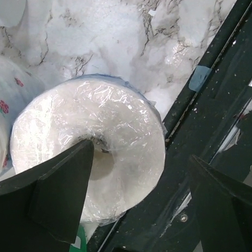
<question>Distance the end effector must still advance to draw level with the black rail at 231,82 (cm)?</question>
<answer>13.4 cm</answer>
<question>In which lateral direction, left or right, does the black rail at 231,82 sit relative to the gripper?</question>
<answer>right</answer>
